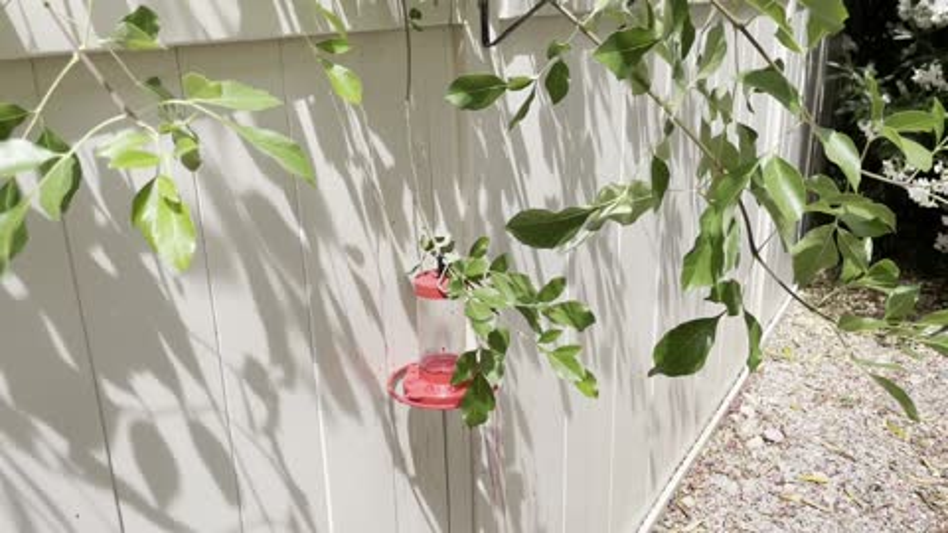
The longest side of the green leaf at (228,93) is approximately 6.8 centimeters.
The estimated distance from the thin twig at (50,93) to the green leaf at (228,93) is 13.2 centimeters.
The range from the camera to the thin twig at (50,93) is 95.3 centimeters.
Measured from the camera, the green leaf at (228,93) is 93.0 centimeters away.
